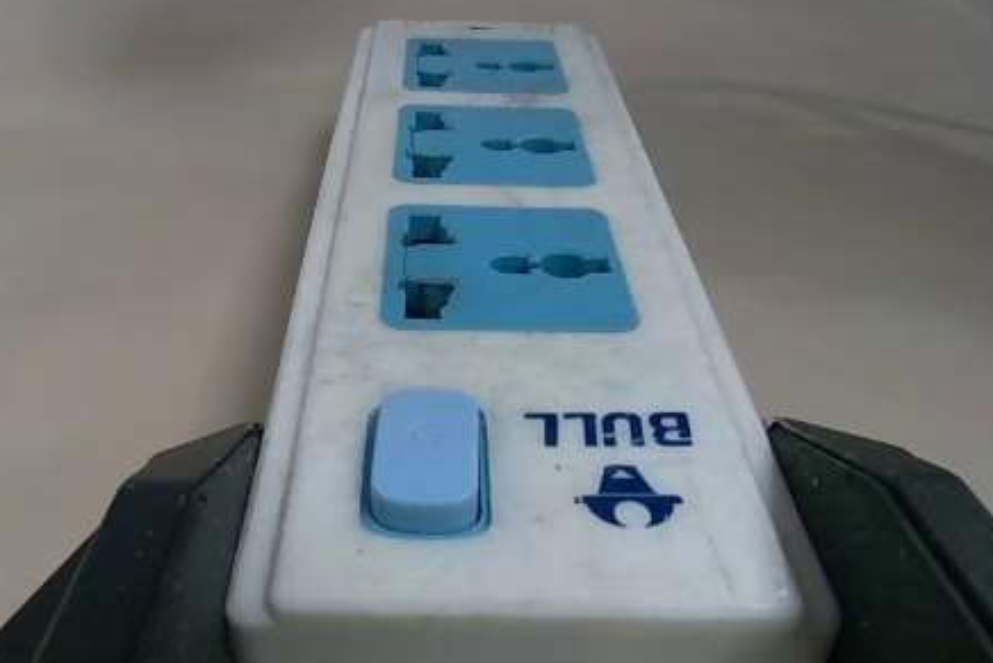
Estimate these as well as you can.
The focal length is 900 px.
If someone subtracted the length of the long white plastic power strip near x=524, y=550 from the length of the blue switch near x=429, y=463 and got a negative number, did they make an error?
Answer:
no
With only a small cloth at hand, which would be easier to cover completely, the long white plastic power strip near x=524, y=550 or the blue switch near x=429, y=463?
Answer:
the blue switch
